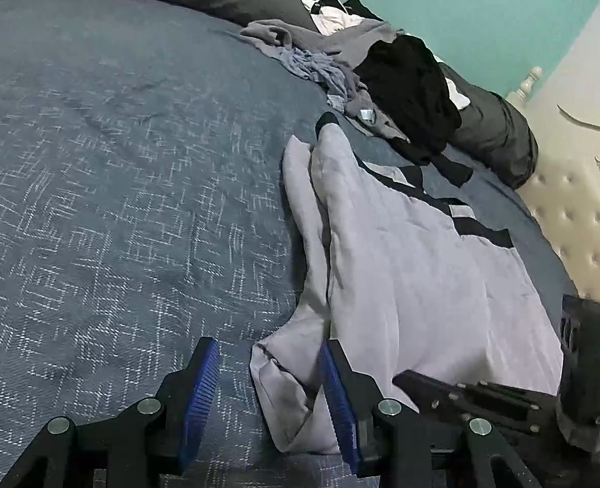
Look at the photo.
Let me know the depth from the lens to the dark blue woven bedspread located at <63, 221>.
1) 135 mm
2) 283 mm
1
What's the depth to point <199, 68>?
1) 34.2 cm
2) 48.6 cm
1
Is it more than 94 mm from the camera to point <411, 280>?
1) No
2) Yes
2
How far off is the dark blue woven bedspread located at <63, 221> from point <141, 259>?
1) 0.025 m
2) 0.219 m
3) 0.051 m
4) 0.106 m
3
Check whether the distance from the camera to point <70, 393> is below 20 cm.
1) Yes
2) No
1
